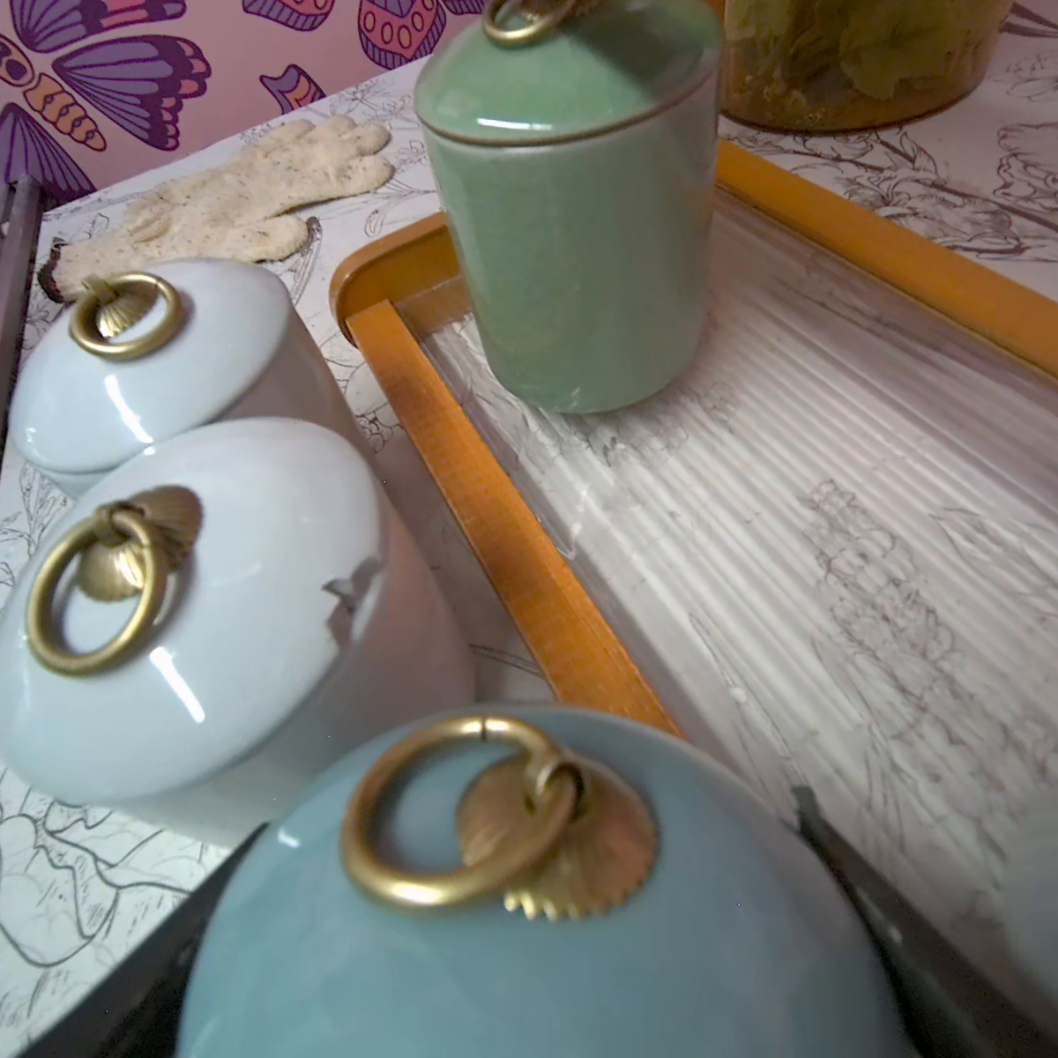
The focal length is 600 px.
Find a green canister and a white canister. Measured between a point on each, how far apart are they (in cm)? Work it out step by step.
Green canister: at (567, 100), depth ≈ 13.4 cm
White canister: at (185, 346), depth ≈ 14.0 cm
Offset in the image plane ≈ 10.2 cm
Depth offset = 14.0 - 13.4 = 0.6 cm
Straight-line distance = √(offset in the image plane² + depth offset²) = √(10.2² + 0.6²) = 10.2 cm
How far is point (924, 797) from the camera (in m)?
0.135
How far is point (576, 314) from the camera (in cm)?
16.9
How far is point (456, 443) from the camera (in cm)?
19.5
